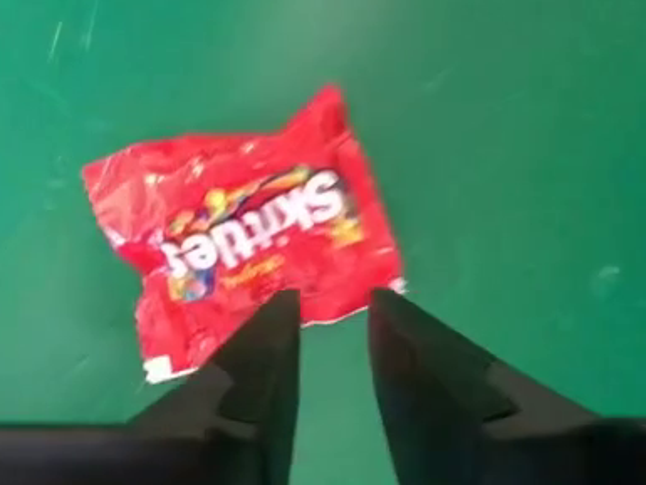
the red candy packet located at (x=240, y=215) relative to gripper:
Left 2.5 cm, up 0.1 cm, forward 5.8 cm.
